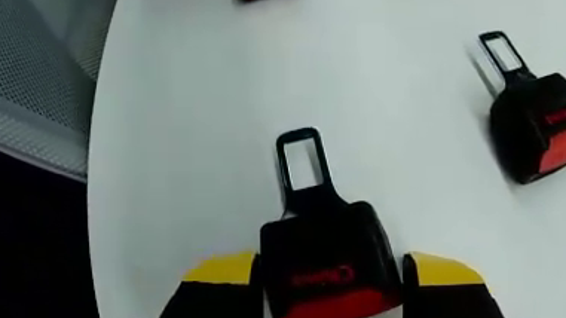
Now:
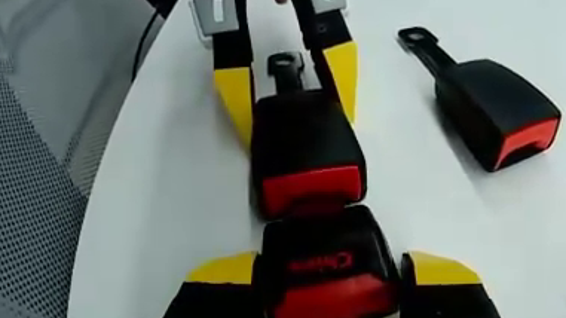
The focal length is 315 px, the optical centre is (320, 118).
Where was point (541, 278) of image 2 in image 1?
[442, 31]
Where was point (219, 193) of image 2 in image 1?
[209, 1]
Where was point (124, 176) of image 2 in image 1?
[134, 14]
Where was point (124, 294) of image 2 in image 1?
[140, 80]
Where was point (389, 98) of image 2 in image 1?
out of view
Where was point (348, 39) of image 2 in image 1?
out of view
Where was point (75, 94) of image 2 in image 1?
out of view
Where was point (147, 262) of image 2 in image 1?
[158, 53]
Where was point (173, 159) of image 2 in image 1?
out of view
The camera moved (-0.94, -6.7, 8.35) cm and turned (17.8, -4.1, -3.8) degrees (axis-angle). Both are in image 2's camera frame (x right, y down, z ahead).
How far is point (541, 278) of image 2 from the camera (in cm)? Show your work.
Same point in image 1: (442, 31)
Lens distortion: too large to triangulate
Depth ≈ 10.6 cm
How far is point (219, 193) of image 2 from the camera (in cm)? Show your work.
Same point in image 1: (209, 1)
Lens distortion: too large to triangulate
Depth ≈ 17.1 cm
